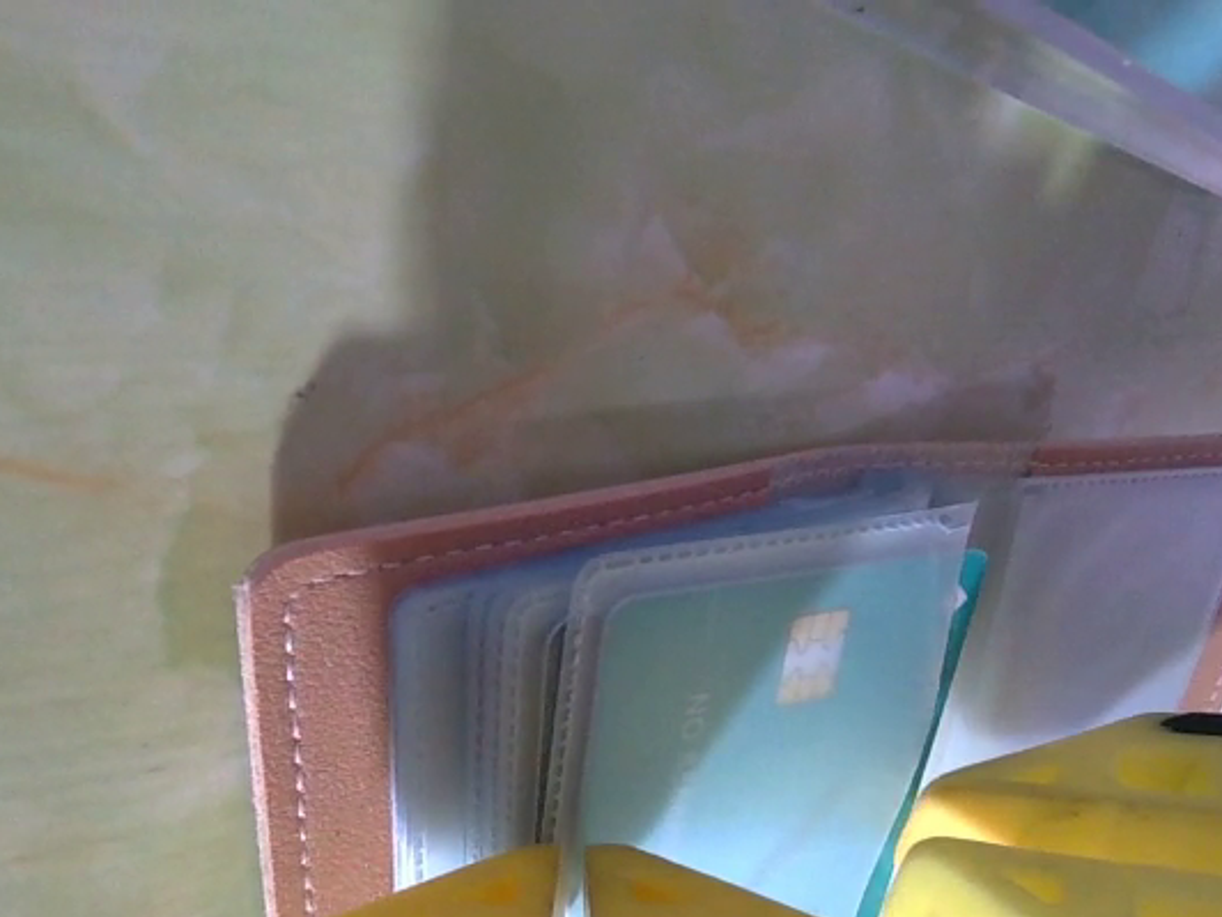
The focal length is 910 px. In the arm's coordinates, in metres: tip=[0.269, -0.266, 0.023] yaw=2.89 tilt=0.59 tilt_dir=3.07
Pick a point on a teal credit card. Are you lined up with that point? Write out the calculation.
Teal credit card: at (763, 711)
Where the gripper would land: (573, 833)
Offset right in the image ≈ 0.022 m
Offset up in the image ≈ 0.011 m
Image right, in the arm's axes = (cos(yaw), sin(yaw)) = (cos(2.89), sin(2.89)) = (-0.969, 0.249)
Image up, in the arm's axes = (-sin(yaw), cos(yaw)) = (-0.249, -0.969)
Move = offset right · image right + offset up · image up = 0.022 · (-0.969, 0.249) + 0.011 · (-0.249, -0.969) = (-0.024, -0.005) m
Target = tip + move = (0.269, -0.266) + (-0.024, -0.005) = (0.245, -0.271) m
Length of the move = √((-0.024)² + (-0.005)²) = 0.025 m
Lined up (within 0.02 m)? 0.025 ≥ 0.02, so no
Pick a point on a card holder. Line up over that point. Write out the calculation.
Card holder: at (320, 596)
Where the gripper would land: (573, 833)
Offset right in the image ≈ -0.022 m
Offset up in the image ≈ 0.032 m
Image right, in the arm's axes = (cos(yaw), sin(yaw)) = (cos(2.89), sin(2.89)) = (-0.969, 0.249)
Image up, in the arm's axes = (-sin(yaw), cos(yaw)) = (-0.249, -0.969)
Move = offset right · image right + offset up · image up = -0.022 · (-0.969, 0.249) + 0.032 · (-0.249, -0.969) = (0.013, -0.036) m
Target = tip + move = (0.269, -0.266) + (0.013, -0.036) = (0.282, -0.302) m
Length of the move = √(0.013² + (-0.036)²) = 0.038 m
Lined up before the move (within 0.02 m)? 0.038 ≥ 0.02, so no
